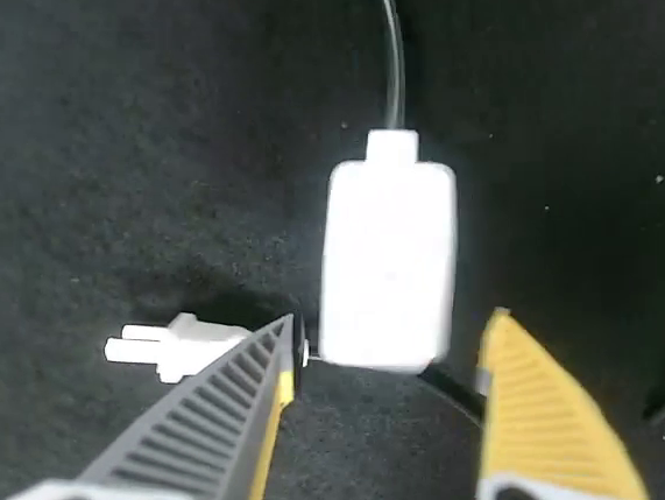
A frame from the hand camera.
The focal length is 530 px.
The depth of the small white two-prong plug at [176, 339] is 0.137 m.
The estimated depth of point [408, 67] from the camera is 0.125 m.
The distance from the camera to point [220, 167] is 0.136 m.
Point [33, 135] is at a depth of 0.134 m.
